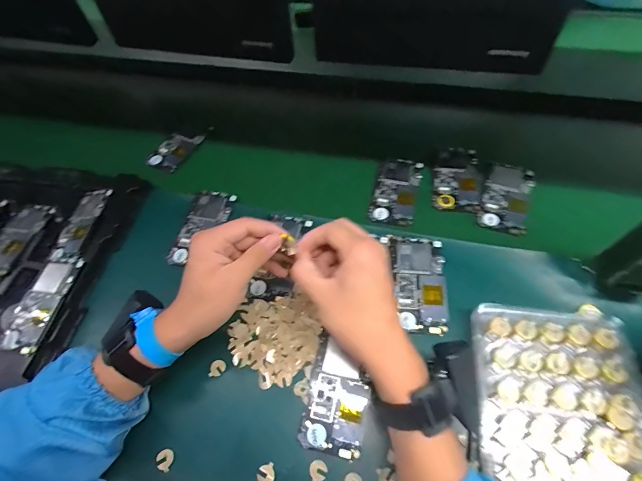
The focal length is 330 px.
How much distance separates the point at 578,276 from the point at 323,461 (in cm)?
35.8

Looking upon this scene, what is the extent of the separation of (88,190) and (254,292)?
321 mm

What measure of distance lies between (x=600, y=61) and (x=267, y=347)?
0.921 meters

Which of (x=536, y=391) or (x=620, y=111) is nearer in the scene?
(x=536, y=391)

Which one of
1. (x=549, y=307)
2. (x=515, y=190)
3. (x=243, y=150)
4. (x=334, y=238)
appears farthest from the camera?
(x=243, y=150)

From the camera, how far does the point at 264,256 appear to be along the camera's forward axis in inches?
13.76

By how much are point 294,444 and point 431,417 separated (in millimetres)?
162

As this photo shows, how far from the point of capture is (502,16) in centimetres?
48.7

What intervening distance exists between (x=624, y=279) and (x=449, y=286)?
0.584 feet

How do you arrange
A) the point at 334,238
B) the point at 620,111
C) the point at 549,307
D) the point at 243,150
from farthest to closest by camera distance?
the point at 620,111 > the point at 243,150 > the point at 549,307 > the point at 334,238

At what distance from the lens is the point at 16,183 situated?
1.750ft

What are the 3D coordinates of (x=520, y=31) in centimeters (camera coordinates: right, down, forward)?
(29.3, -30.9, 49.2)

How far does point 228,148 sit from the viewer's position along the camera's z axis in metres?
0.567

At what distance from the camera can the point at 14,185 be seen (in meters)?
0.535

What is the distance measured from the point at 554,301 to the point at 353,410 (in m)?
0.279

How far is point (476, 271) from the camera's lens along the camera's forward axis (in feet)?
1.448

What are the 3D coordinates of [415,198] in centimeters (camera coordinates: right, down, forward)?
(14.0, -6.3, 49.6)

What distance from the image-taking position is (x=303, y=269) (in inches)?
12.33

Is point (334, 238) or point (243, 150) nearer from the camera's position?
point (334, 238)

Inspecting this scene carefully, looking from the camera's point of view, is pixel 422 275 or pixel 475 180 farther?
pixel 475 180

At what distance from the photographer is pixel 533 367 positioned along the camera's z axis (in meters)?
0.337

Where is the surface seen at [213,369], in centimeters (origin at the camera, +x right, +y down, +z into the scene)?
(-12.6, 15.1, 39.0)

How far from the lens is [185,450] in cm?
35.3
